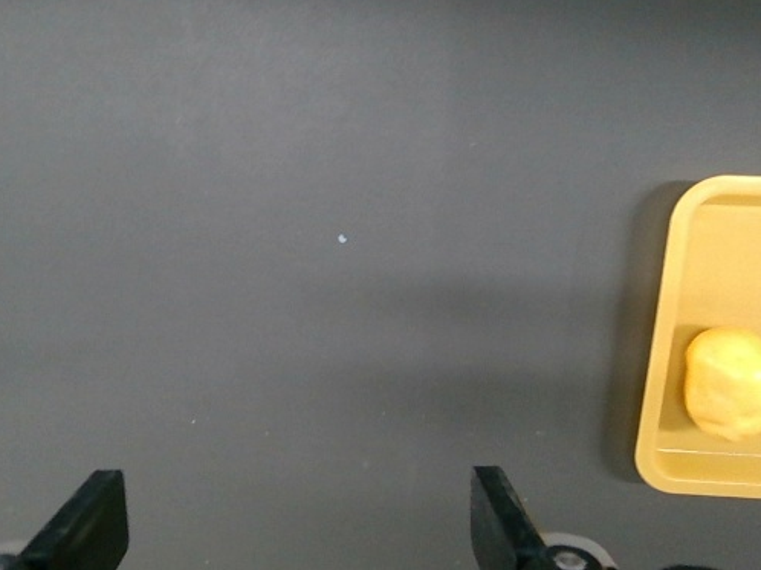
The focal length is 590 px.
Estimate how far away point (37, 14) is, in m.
0.47
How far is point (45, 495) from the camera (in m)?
0.56
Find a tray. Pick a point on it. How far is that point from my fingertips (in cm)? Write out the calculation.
Where the fingertips would meet: pixel (300, 507), depth ≈ 16.4 cm
Tray: pixel (741, 268), depth ≈ 47.5 cm
Forward = object depth - fingertip depth = 47.5 - 16.4 = 31.1 cm
Right of the fingertips ≈ 33.7 cm
Down from the fingertips ≈ -7.4 cm
Straight-line distance = sqrt(forward^2 + right^2 + down^2) = sqrt(31.1^2 + 33.7^2 + (-7.4)^2) = 46.5 cm
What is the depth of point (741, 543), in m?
0.53
